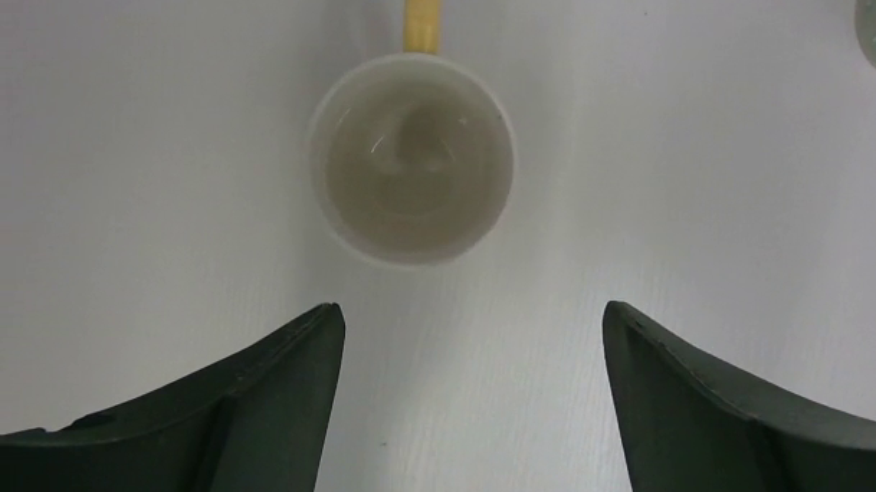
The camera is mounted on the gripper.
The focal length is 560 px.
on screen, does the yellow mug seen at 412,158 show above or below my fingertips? above
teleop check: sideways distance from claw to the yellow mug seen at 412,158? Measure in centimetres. 3.3 cm to the left
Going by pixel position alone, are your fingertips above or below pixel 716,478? above
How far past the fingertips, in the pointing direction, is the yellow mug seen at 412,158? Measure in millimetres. 152 mm
